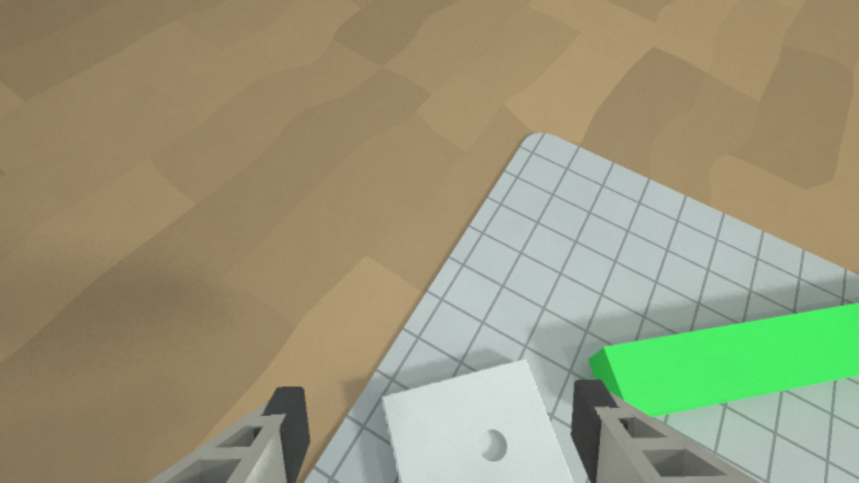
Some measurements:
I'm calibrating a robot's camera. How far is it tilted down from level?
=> 59 deg
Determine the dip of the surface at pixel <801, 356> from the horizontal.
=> 0 deg
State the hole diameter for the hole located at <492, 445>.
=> 1.1 cm
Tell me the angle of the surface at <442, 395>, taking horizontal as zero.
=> 0 deg
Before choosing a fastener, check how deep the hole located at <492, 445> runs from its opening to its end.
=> 0.4 cm
